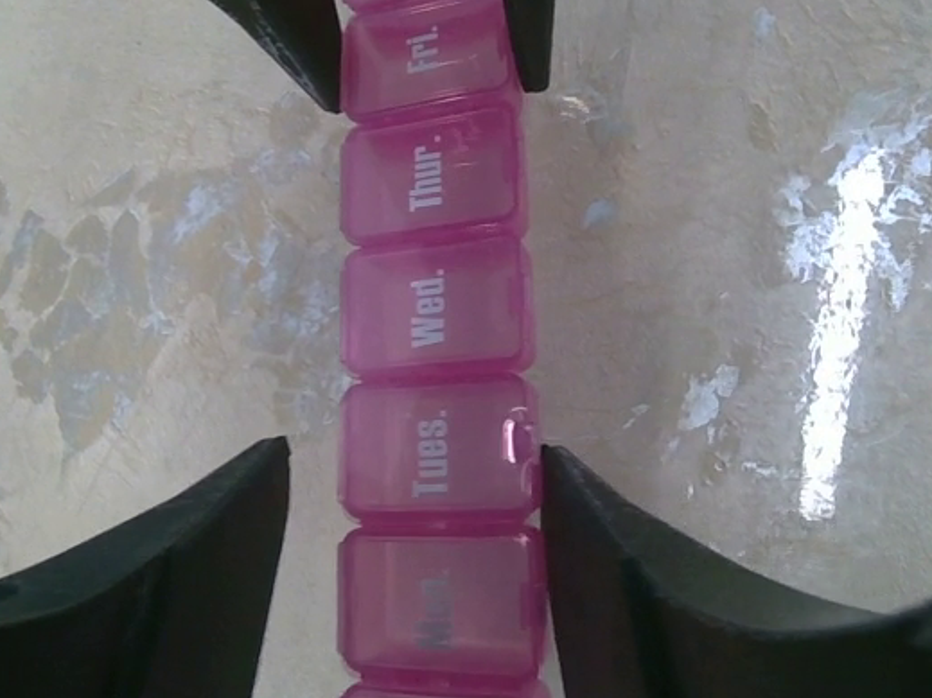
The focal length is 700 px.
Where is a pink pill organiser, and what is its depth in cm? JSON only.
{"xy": [442, 632], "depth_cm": 12.6}
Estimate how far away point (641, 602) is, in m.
0.07
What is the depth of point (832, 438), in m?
0.17
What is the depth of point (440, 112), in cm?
14.8
